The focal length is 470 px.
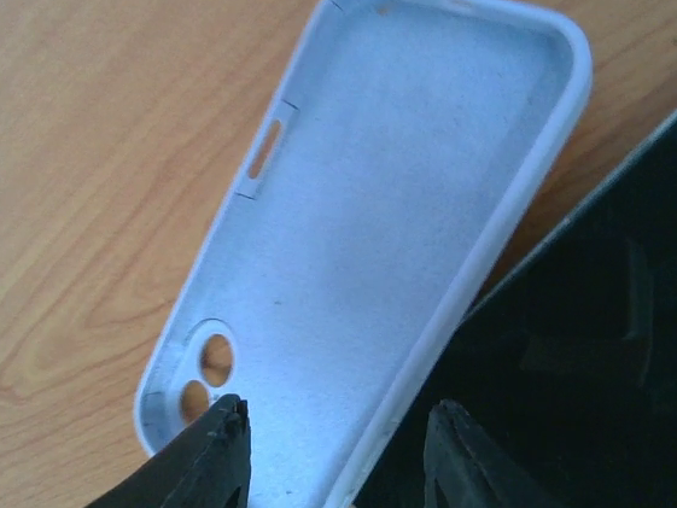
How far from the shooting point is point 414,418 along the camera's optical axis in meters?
0.117

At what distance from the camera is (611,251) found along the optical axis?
101 millimetres

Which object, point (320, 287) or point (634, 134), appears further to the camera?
point (320, 287)

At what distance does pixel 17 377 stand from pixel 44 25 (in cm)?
15.4

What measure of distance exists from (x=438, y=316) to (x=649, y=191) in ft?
0.168

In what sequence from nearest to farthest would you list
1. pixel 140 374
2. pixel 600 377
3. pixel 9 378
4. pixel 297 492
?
pixel 600 377 < pixel 297 492 < pixel 140 374 < pixel 9 378

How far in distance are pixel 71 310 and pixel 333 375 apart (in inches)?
4.80

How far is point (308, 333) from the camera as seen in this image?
0.129 metres

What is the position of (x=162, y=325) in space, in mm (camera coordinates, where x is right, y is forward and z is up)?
(-61, 163, -25)

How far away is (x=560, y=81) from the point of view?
9.8 cm

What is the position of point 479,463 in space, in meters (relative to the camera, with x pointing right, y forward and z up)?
(0.020, 0.066, -0.030)

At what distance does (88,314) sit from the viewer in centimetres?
18.1

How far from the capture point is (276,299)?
136 mm

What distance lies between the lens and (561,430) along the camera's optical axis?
0.103 metres

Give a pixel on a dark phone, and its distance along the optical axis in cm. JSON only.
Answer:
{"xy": [599, 330], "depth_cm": 10.1}

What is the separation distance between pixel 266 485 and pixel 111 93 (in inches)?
6.04

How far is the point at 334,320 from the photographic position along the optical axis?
12.5 centimetres

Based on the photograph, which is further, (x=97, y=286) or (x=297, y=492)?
(x=97, y=286)
